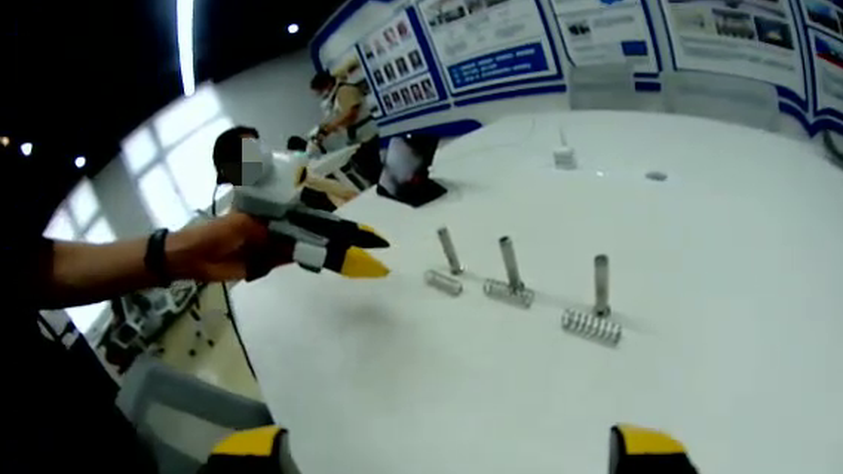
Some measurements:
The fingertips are eight centimetres off the work surface.
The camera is twenty centimetres above the work surface.
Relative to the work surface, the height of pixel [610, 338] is zero centimetres.
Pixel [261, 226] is fifteen centimetres above the work surface.
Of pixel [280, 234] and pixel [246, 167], pixel [280, 234] is lower.
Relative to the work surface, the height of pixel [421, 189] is three centimetres.
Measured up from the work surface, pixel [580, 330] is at zero centimetres.
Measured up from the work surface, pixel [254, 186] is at nineteen centimetres.
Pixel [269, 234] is fourteen centimetres above the work surface.
